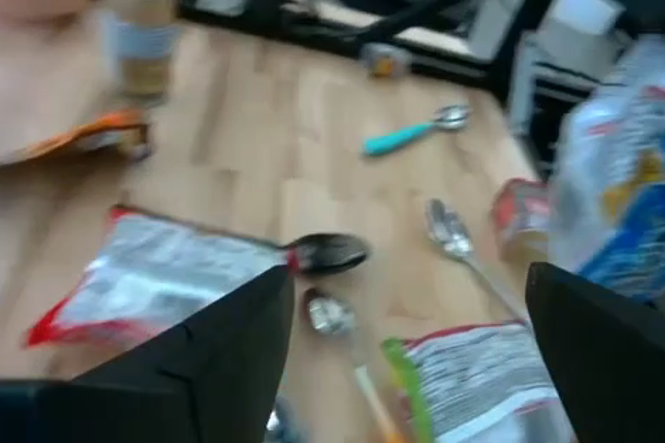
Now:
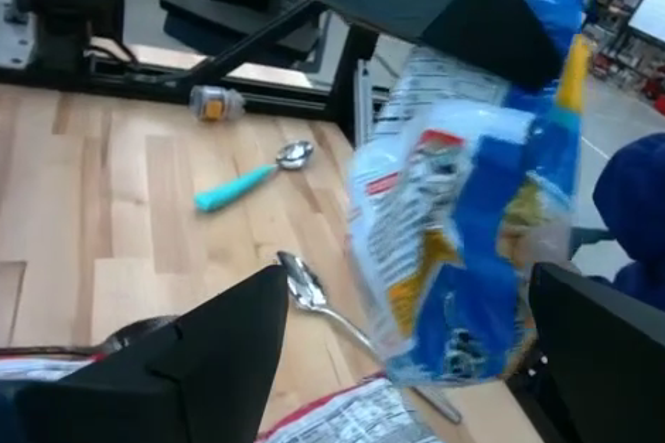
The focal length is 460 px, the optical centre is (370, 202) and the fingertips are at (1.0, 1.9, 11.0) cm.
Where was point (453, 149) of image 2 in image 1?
out of view
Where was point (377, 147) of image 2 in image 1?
[600, 102]
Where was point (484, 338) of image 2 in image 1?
out of view
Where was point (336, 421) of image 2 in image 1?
[475, 346]
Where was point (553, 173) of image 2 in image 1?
out of view
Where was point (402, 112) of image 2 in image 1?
[626, 81]
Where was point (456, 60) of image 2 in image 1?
out of view
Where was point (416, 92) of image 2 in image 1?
[643, 64]
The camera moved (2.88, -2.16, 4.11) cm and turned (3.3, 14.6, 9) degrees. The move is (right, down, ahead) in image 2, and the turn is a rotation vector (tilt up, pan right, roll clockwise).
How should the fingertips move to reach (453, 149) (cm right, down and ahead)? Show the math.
Match in image 1: out of view, so can't triangulate
Estimated depth ≈ 11.6 cm
Right of the camera = (x − centre x) × depth / focal length = (453 − 370) × 11.6 / 460 = 2.1 cm
Down from the camera = (y − centre y) × depth / focal length = (149 − 202) × 11.6 / 460 = -1.3 cm
From the fingertips = (right, down, depth) − fingertips = (2.1, -1.3, 11.6) − (1.0, 1.9, 11.0) = (1.1, -3.2, 0.6) cm
Between the fingers? no
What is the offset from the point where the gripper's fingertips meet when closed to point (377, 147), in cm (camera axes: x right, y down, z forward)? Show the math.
Match in image 1: (600, 102)
Lens distortion: small
Corrected for the turn = (600, 102) rotated by (-3.3, -14.6, -9) degrees = (452, 114)
Disparity in x = 452 − 377 = 75 px
Pixels from centre = 452 − 370 = 82 px
Depth = (focal length × move right − pixels from centre × move ahead) / disparity = (460 × 2.88 − 82 × 4.11) / 75 = (1324.8 − 337.02) / 75 = 987.78 / 75 = 13.2 cm
Right of the camera = (x − centre x) × depth / focal length = (377 − 370) × 13.2 / 460 = 0.2 cm
Down from the camera = (y − centre y) × depth / focal length = (147 − 202) × 13.2 / 460 = -1.6 cm
From the fingertips = (right, down, depth) − fingertips = (0.2, -1.6, 13.2) − (1.0, 1.9, 11.0) = (-0.8, -3.5, 2.2) cm
Between the fingers? no
